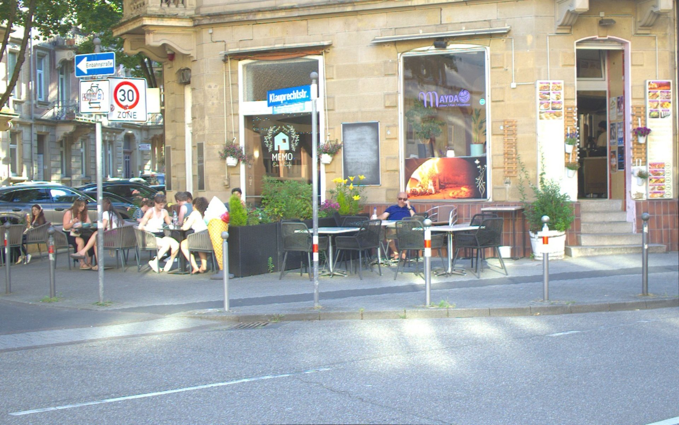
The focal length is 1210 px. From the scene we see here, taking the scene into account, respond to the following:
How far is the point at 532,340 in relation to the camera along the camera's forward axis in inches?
477

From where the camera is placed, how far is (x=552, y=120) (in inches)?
835

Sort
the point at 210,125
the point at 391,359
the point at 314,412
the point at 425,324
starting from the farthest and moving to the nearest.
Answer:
the point at 210,125, the point at 425,324, the point at 391,359, the point at 314,412

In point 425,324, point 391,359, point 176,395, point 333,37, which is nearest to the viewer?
point 176,395

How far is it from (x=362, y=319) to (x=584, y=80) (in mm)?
8766

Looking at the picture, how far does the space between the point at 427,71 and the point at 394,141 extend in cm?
238

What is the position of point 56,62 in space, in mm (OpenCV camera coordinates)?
(-13431, -6925, 58047)

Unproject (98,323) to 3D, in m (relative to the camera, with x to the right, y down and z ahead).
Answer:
(-2.85, 1.37, 14.49)

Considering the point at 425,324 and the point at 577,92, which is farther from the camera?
the point at 577,92

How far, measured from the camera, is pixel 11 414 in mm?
8463

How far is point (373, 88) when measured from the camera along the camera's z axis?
22.8 m

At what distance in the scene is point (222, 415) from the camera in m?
8.29

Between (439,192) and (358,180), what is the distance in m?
1.60

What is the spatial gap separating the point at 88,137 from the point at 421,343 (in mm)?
51093

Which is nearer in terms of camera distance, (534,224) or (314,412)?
(314,412)

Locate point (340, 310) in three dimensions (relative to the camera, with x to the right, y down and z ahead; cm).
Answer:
(4, 123, 1469)

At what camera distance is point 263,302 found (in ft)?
52.7

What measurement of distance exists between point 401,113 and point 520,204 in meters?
2.89

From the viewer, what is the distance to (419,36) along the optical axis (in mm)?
22314

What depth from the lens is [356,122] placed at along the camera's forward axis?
23013mm

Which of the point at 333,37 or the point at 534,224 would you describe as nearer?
the point at 534,224

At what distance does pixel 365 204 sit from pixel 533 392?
13049 millimetres

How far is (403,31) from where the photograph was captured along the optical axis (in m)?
22.5
